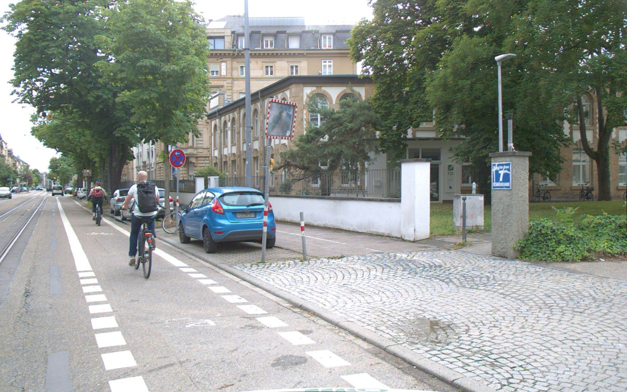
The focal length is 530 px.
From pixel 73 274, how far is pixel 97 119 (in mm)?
30687

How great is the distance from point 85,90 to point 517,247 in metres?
31.7

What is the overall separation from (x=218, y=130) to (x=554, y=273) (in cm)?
4304

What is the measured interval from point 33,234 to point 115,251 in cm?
651

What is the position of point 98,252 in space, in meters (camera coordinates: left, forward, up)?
(5.13, 12.31, -1.31)

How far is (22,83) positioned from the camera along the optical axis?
35073 mm

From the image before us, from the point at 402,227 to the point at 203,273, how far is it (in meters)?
5.60

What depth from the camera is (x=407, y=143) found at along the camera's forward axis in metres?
31.8

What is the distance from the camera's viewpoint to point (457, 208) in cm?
1440

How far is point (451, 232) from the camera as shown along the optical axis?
45.6ft

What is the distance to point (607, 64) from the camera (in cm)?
1430

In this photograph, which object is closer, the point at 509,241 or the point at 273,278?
the point at 273,278

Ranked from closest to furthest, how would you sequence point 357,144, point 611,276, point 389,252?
point 611,276, point 389,252, point 357,144

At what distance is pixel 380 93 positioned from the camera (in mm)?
28065

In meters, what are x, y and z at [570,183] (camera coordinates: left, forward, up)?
(-16.05, 33.61, 0.59)

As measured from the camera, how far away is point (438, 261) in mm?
9758

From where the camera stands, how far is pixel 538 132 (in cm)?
1993

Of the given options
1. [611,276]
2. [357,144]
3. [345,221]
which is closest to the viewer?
[611,276]

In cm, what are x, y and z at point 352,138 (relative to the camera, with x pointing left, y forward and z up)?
(-170, 2666, 261)

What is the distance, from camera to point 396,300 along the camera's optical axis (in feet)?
23.8

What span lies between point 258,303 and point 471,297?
2927 millimetres

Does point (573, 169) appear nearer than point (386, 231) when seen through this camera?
No
